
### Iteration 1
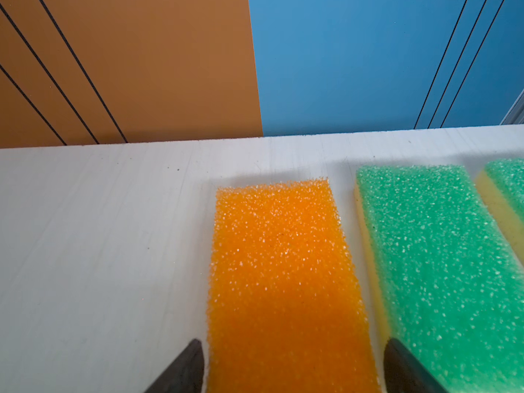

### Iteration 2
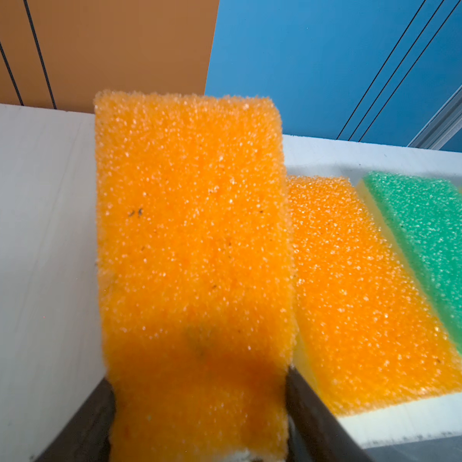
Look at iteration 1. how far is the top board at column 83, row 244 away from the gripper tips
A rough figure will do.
approximately 142 mm
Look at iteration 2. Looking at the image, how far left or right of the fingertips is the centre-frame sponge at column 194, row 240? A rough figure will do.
left by 2 mm
